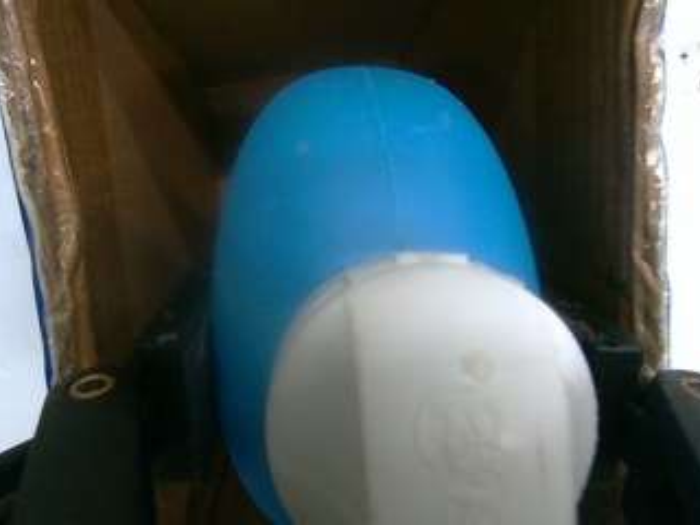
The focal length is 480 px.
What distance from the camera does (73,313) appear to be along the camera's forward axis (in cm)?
7.4

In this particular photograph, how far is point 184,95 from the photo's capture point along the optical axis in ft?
0.545

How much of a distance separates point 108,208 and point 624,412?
0.095 m

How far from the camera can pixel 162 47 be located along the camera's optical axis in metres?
0.143

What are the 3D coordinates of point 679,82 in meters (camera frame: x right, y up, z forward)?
(0.164, 0.091, 0.248)

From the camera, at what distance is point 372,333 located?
0.057 metres

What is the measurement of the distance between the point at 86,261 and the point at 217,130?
15.6cm

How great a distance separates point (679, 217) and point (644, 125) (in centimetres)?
21.7

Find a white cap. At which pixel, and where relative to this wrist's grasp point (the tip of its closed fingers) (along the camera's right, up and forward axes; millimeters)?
(434, 392), offset (8, -7, -60)

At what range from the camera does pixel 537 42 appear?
101 millimetres

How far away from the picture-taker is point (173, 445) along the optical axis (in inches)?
2.78

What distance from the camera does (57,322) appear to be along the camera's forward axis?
2.85 inches

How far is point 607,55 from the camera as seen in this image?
81mm

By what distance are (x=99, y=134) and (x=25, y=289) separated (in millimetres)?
189

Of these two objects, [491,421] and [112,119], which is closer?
[491,421]

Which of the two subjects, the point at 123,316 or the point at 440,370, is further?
the point at 123,316

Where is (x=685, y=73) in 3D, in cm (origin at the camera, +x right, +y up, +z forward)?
(16.7, 9.5, 24.8)
